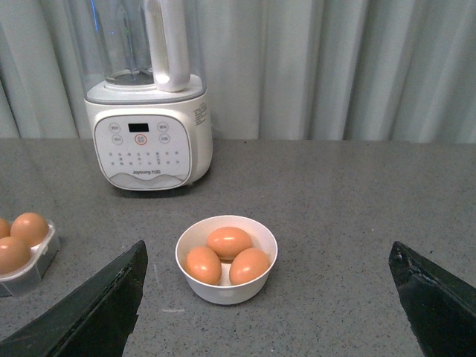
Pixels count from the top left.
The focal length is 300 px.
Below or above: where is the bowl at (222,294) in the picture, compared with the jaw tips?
below

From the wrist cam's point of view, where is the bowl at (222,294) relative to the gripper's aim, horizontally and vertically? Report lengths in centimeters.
left: 2.6 cm, down: 19.1 cm

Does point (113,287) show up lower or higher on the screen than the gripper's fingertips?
lower

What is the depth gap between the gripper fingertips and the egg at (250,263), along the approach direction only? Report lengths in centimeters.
around 16.6 cm

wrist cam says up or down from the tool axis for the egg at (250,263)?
down

